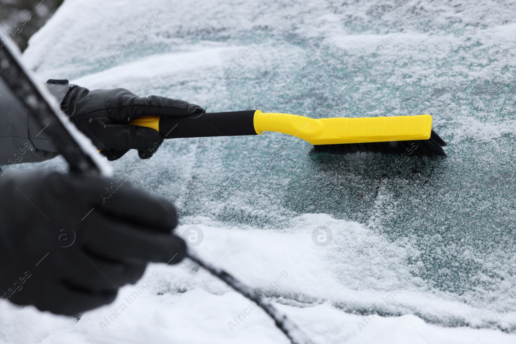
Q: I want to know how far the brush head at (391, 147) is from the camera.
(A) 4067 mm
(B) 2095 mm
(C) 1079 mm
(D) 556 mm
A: D
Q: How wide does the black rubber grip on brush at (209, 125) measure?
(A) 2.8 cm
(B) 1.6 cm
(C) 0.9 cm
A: A
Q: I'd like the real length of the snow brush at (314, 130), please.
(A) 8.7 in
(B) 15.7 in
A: B
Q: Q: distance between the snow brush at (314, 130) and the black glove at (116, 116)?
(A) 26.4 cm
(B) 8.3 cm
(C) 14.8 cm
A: A
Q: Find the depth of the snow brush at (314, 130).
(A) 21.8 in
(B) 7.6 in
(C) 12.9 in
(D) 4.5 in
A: A
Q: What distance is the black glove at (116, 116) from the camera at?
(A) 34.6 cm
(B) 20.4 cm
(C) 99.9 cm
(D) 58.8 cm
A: D
